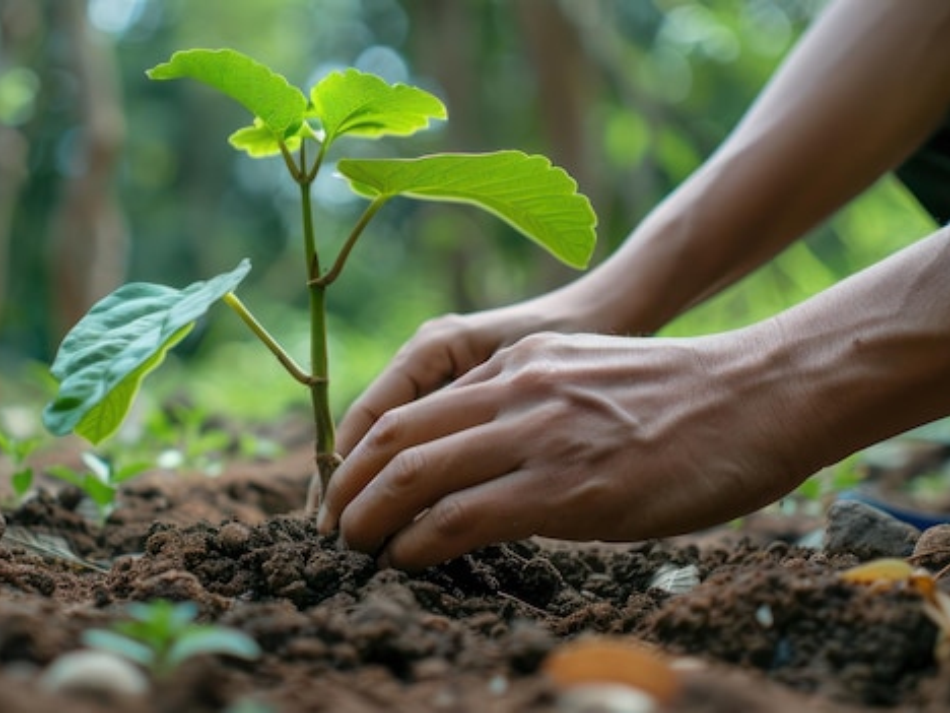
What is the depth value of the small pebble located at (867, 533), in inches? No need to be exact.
about 27 in
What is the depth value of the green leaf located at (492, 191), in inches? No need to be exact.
about 25 in
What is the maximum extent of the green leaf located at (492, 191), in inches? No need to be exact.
about 4 in
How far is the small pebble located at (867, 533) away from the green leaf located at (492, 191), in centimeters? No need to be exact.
about 21 cm
